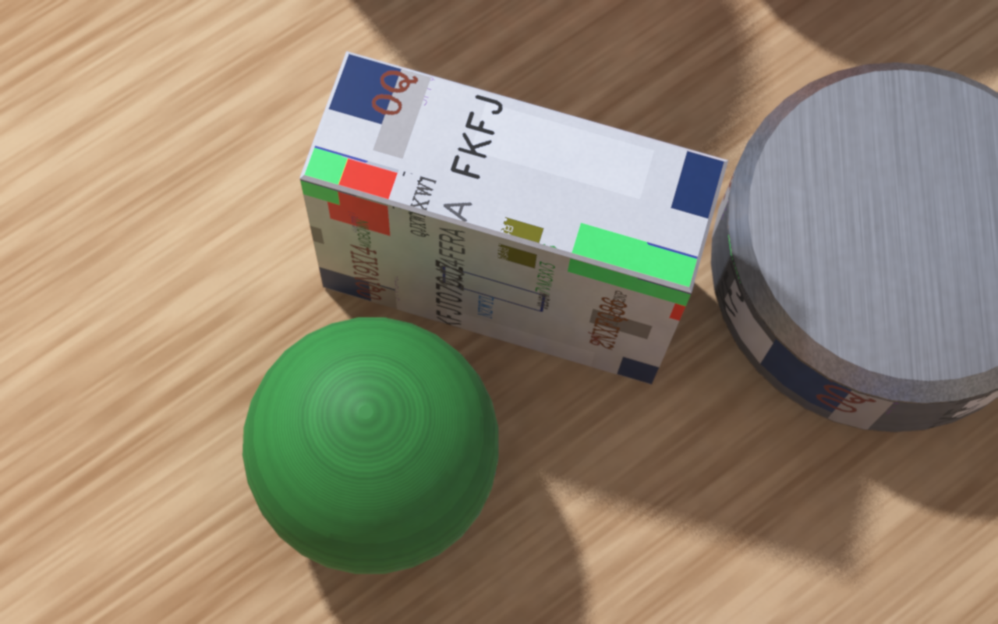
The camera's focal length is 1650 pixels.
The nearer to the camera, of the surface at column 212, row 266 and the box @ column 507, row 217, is the box @ column 507, row 217.
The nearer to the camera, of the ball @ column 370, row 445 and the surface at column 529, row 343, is the ball @ column 370, row 445.
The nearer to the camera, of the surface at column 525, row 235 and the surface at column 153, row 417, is the surface at column 525, row 235.
